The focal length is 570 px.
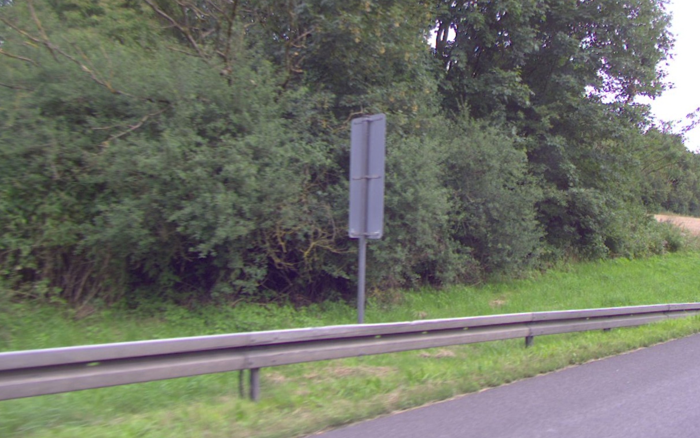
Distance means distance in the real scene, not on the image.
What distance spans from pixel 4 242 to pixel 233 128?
135 inches

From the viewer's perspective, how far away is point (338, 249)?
10526mm

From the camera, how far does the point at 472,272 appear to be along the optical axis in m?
12.9

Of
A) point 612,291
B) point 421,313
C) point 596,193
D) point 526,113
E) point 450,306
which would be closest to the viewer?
point 421,313

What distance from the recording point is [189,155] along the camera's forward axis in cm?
791

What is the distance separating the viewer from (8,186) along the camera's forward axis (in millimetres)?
8459

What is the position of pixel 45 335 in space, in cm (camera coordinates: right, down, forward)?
(-364, 135, 705)

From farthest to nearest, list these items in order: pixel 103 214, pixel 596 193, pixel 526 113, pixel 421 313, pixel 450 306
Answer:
1. pixel 526 113
2. pixel 596 193
3. pixel 450 306
4. pixel 421 313
5. pixel 103 214

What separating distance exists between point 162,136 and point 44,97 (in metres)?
1.83

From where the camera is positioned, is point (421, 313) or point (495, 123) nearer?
point (421, 313)

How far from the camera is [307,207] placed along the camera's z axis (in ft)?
31.4

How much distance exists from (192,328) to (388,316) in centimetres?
318

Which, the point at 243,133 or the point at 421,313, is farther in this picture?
the point at 421,313

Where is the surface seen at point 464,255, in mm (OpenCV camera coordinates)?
(2547, 783, 12637)

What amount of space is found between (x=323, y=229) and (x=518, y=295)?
5.09 meters

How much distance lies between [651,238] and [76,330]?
19420mm

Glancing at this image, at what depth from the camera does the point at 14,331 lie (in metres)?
7.25

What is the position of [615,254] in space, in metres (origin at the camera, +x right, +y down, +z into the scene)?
(9.20, 1.16, 19.39)

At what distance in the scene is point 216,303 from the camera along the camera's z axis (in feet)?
32.2

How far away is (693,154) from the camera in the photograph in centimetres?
2655

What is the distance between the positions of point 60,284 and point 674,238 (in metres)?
21.5

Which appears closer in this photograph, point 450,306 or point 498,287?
point 450,306

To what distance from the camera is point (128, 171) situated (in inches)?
311
